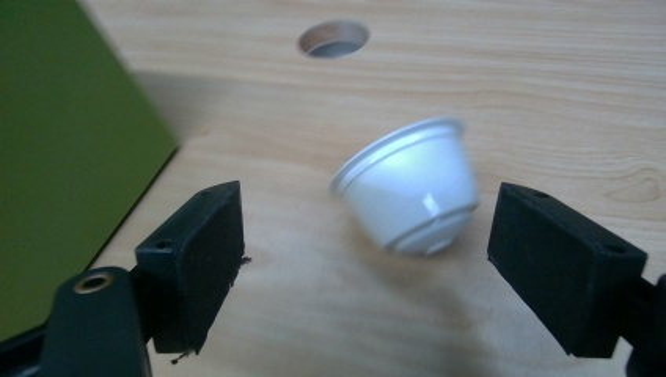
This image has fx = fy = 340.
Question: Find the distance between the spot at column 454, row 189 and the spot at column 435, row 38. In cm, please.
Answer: 15.4 cm.

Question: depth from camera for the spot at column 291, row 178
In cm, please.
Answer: 16.7 cm.

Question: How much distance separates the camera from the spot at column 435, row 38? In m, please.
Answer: 0.224 m.

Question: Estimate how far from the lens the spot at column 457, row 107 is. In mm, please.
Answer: 181 mm.

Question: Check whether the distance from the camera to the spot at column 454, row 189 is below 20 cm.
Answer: Yes.

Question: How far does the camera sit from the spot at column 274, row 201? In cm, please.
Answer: 15.9 cm.

